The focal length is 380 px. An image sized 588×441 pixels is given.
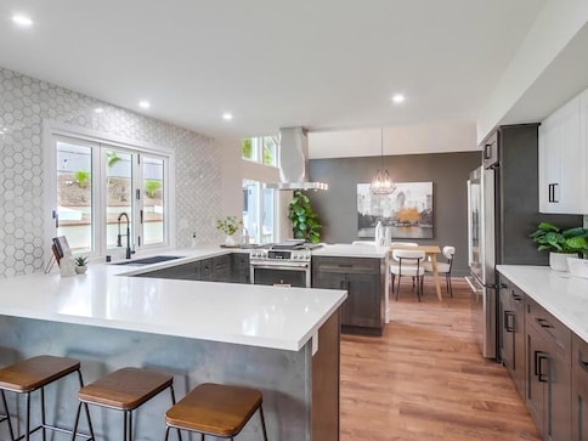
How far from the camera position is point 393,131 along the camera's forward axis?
767 centimetres

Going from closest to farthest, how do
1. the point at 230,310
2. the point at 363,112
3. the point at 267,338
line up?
the point at 267,338
the point at 230,310
the point at 363,112

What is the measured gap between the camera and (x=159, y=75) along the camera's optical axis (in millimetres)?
2850

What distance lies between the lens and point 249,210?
281 inches

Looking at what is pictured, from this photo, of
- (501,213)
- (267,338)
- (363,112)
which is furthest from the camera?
(363,112)

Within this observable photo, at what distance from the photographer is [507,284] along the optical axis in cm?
293

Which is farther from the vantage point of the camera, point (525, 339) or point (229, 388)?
point (525, 339)

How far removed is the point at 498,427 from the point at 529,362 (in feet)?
1.42

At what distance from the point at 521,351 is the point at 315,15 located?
2.47 meters

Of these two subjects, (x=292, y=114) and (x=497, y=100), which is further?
(x=292, y=114)

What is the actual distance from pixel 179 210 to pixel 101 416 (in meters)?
2.78

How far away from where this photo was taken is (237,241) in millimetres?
5821

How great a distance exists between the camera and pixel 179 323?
61.3 inches

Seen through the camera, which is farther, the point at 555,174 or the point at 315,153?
the point at 315,153

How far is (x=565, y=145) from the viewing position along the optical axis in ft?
8.21

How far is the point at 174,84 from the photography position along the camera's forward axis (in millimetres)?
3039

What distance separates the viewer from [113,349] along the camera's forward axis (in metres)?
1.96

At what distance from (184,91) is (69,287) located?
5.90ft

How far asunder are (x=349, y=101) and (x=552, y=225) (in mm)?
1936

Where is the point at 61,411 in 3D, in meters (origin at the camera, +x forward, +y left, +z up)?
(2.09, 1.29, -1.06)

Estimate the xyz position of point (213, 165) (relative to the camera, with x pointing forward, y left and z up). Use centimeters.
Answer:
(523, 112, 75)

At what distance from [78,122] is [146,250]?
146 centimetres

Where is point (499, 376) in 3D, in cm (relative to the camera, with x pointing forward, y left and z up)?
(311, -164, -124)
